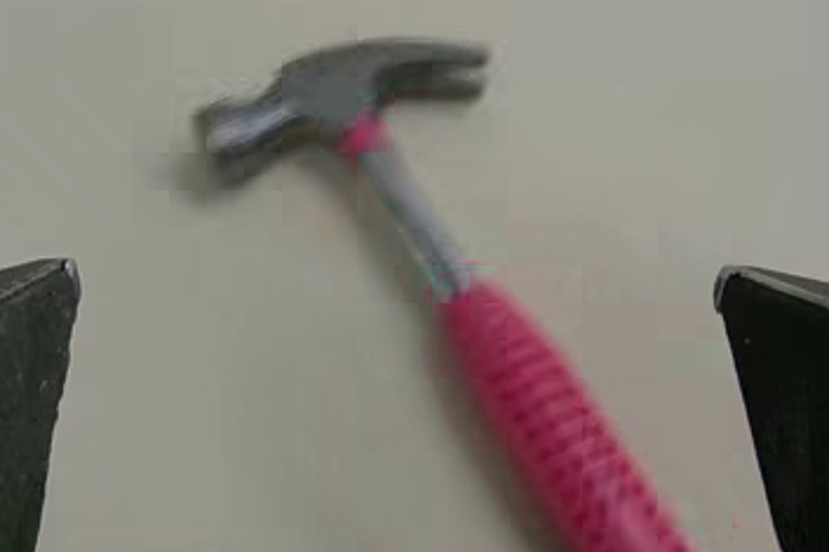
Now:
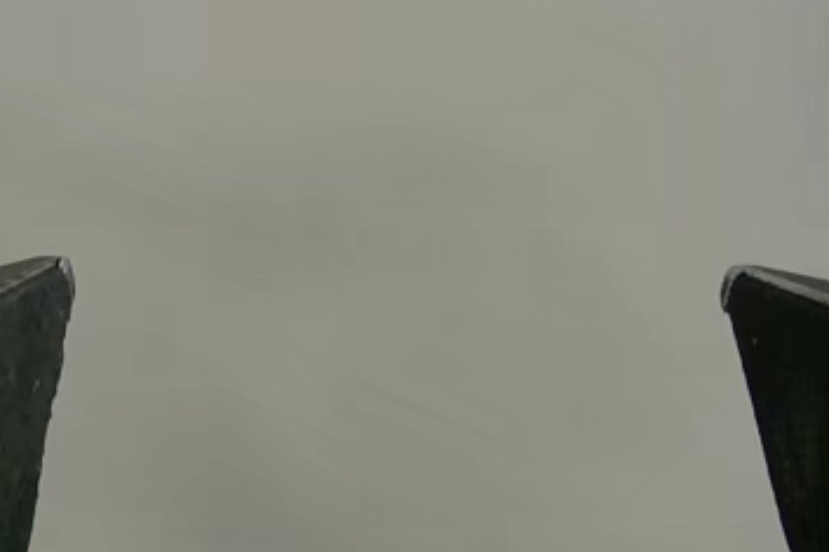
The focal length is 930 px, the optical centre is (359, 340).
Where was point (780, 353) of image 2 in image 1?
on the gripper
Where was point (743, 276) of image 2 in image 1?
on the gripper
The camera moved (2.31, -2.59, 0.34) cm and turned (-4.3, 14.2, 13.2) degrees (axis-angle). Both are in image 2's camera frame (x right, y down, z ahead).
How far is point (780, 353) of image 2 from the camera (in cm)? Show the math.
In image 1: it moves with the camera, so can't triangulate
Depth by eye ~ 8.9 cm
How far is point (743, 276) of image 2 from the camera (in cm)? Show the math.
In image 1: it moves with the camera, so can't triangulate
Depth by eye ~ 9.8 cm
